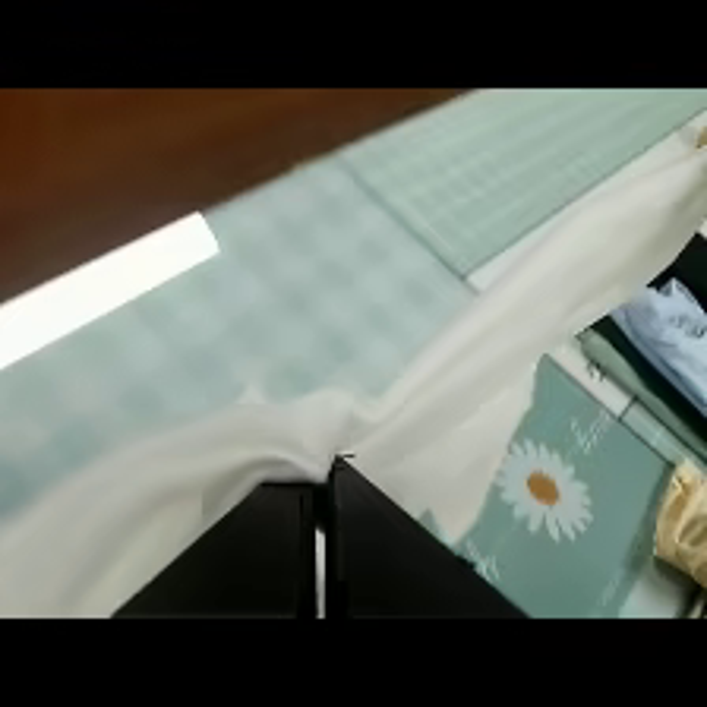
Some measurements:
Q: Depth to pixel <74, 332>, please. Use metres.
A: 0.753 m.
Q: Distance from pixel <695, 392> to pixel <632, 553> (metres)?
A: 0.259 m.
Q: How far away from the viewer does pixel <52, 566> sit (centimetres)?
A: 63.0 cm.
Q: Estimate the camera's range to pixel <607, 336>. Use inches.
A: 40.0 in.
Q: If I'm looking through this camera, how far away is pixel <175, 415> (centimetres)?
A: 74.4 cm.
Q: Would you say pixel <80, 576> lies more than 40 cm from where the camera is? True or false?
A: True.
